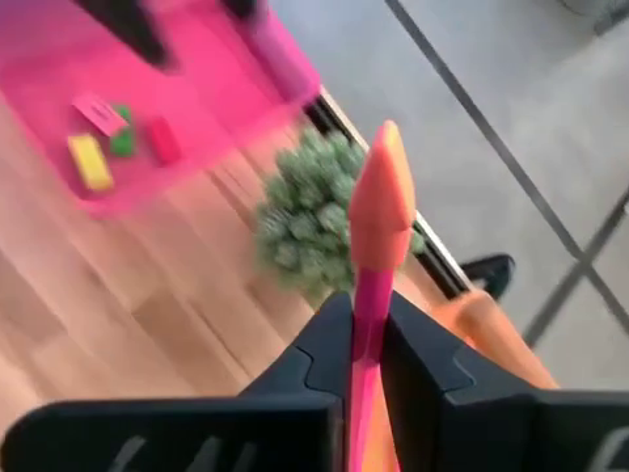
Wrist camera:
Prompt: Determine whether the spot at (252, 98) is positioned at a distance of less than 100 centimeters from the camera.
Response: Yes

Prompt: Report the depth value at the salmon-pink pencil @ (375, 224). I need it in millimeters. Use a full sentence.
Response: Measured from the camera, the salmon-pink pencil @ (375, 224) is 76 millimeters away.

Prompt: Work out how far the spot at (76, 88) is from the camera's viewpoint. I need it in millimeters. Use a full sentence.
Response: Seen from the camera, the spot at (76, 88) lies at a depth of 404 millimeters.

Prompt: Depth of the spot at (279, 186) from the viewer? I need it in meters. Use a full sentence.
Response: In this image, the depth of the spot at (279, 186) is roughly 0.345 meters.

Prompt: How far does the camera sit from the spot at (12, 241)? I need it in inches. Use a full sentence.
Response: The spot at (12, 241) sits 14.0 inches from the camera.

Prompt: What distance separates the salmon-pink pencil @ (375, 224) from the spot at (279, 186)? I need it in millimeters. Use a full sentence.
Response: A straight line from the salmon-pink pencil @ (375, 224) to the spot at (279, 186) would be 274 millimeters long.

